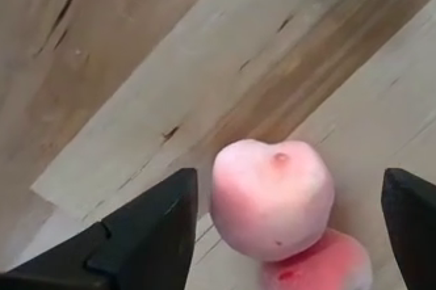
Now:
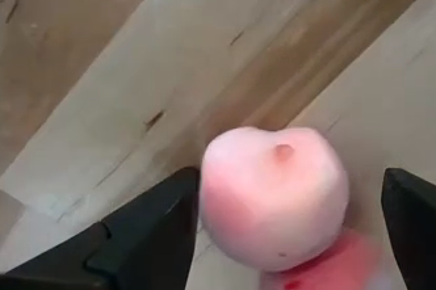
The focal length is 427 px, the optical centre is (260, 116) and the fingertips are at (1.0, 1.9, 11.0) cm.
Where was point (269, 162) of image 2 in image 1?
[269, 167]
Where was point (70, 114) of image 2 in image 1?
[101, 126]
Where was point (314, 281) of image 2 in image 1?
[305, 272]
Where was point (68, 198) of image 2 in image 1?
[94, 200]
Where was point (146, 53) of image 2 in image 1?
[169, 75]
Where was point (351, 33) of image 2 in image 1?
[338, 64]
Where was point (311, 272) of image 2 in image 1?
[303, 263]
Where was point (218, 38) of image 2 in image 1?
[228, 65]
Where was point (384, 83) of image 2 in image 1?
[365, 105]
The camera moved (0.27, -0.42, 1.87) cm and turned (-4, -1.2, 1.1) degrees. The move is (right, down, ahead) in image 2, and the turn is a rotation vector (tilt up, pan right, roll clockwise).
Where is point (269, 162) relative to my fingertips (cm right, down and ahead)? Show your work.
Same point in image 1: (269, 167)
Lens distortion: small
Without the rotation = (269, 167) rotated by (4, 1.2, -1.1) degrees = (279, 137)
Shift in y = 137 - 162 = -25 px
Pixels from centre = 137 - 116 = 21 px
Depth = (focal length · move down - pixels from centre · move ahead) / shift = (427 · (-0.42) - 21 · 1.87) / (-25) = (-179.34 - 39.27) / (-25) = -218.61 / (-25) = 8.7 cm
Right of the camera = (x - centre x) · depth / focal length = (269 - 260) · 8.7 / 427 = 0.2 cm
Down from the camera = (y - centre y) · depth / focal length = (162 - 116) · 8.7 / 427 = 0.9 cm
Offset = (right, down, depth) - fingertips = (0.2, 0.9, 8.7) - (1.0, 1.9, 11.0) = (-0.8, -1.0, -2.3) cm
Between the fingers? maybe
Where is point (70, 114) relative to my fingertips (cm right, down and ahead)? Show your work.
Same point in image 1: (101, 126)
Lens distortion: small
Without the rotation = (101, 126) rotated by (4, 1.2, -1.1) degrees = (111, 99)
Shift in x = 111 - 70 = 41 px
Pixels from centre = 111 - 260 = -149 px
Depth = (focal length · move right - pixels from centre · move ahead) / shift = (427 · 0.27 - (-149) · 1.87) / 41 = (115.29 - (-278.63)) / 41 = 393.92 / 41 = 9.6 cm
Right of the camera = (x - centre x) · depth / focal length = (70 - 260) · 9.6 / 427 = -4.3 cm
Down from the camera = (y - centre y) · depth / focal length = (114 - 116) · 9.6 / 427 = 0.0 cm
Offset = (right, down, depth) - fingertips = (-4.3, 0.0, 9.6) - (1.0, 1.9, 11.0) = (-5.3, -1.9, -1.4) cm
Between the fingers? no
